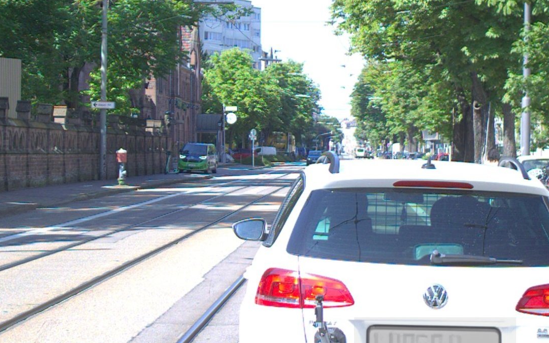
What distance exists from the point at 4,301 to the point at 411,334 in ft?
32.7

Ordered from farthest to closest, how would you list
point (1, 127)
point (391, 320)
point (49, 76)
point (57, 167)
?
point (49, 76) > point (57, 167) > point (1, 127) > point (391, 320)

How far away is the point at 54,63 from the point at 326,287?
72.0 m

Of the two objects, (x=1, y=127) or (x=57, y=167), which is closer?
(x=1, y=127)

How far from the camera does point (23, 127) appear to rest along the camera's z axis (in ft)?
177

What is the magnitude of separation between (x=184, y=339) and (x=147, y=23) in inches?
2512

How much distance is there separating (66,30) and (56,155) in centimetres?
913

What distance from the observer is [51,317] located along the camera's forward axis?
15369 mm

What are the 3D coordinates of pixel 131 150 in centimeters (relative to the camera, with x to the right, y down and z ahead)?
(-641, -91, 7757)

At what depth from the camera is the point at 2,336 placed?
14.1m

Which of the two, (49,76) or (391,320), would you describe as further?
(49,76)

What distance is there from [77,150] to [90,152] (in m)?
3.09

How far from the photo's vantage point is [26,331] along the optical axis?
1421 cm

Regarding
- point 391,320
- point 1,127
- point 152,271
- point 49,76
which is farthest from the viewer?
point 49,76

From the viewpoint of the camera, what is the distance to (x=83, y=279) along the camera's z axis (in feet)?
64.5

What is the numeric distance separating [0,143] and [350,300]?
44.3 metres

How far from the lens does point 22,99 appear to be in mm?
54214

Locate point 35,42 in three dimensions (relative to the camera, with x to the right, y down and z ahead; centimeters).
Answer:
(-914, -492, 6604)

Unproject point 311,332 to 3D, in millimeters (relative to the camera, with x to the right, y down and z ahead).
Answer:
(153, 660, 7150)

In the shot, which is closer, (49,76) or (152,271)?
(152,271)

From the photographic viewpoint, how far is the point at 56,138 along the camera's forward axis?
5962 centimetres

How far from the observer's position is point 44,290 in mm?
18081

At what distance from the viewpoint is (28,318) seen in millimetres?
15330
